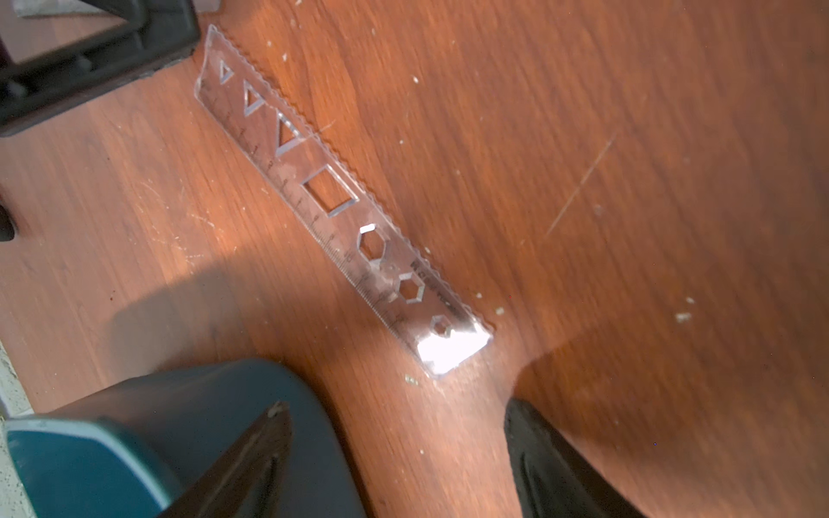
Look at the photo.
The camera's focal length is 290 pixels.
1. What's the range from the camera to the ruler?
10.8 cm
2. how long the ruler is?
16.0 cm
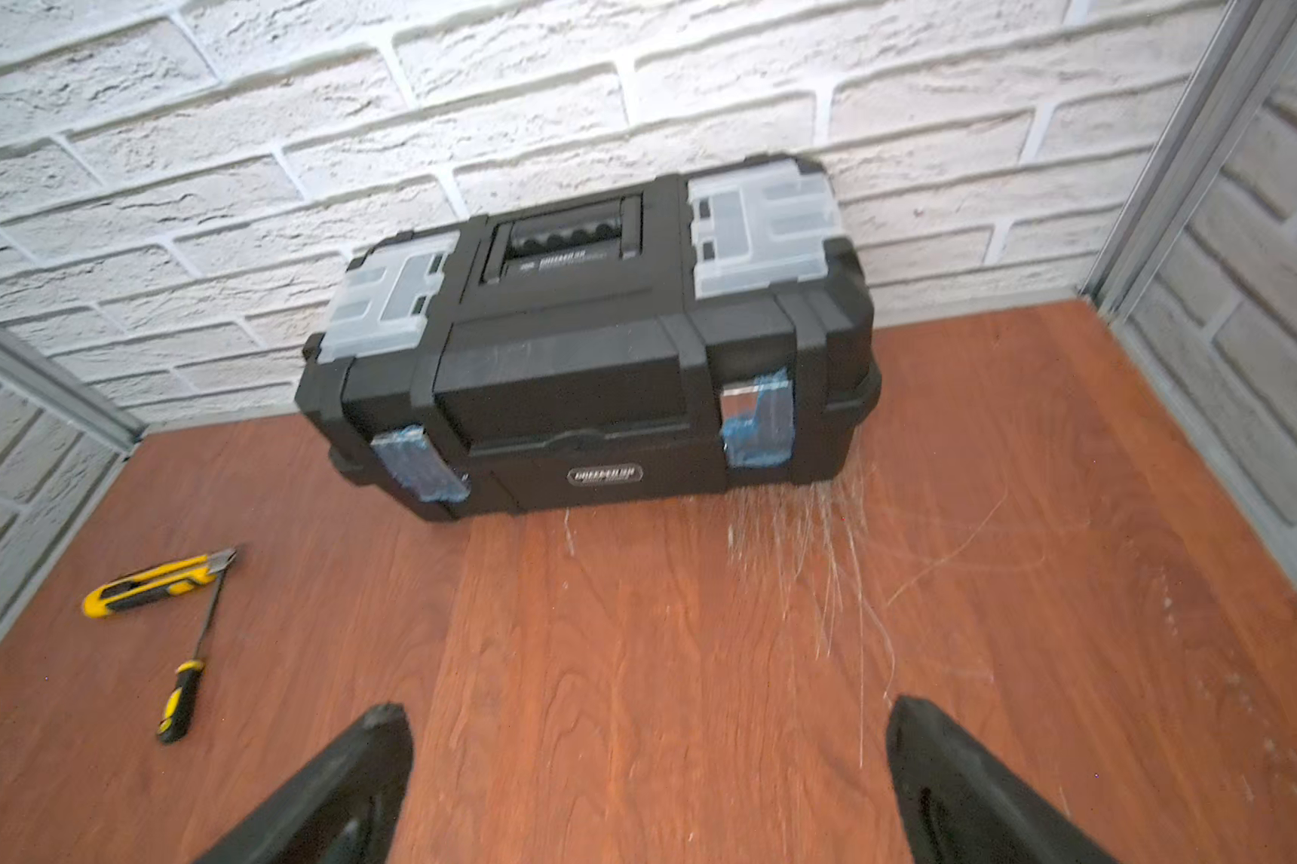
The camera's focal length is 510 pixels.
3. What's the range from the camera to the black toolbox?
31.3 cm
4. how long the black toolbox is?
38.7 cm
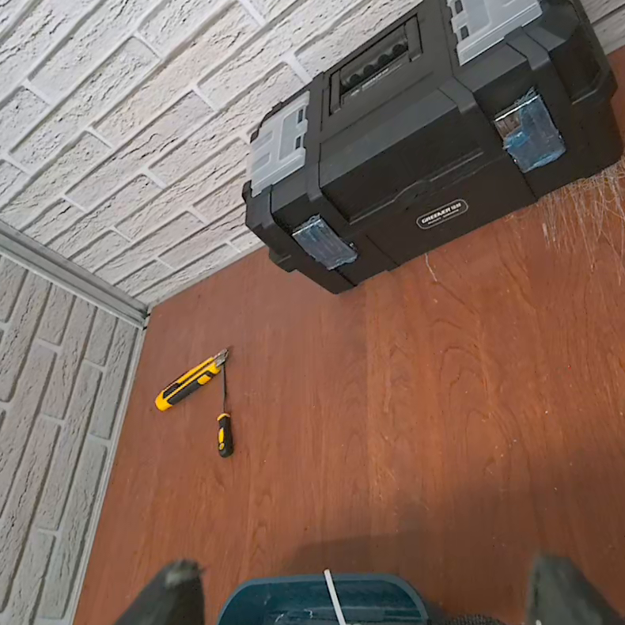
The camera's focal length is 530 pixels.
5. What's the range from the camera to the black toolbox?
49.9 cm
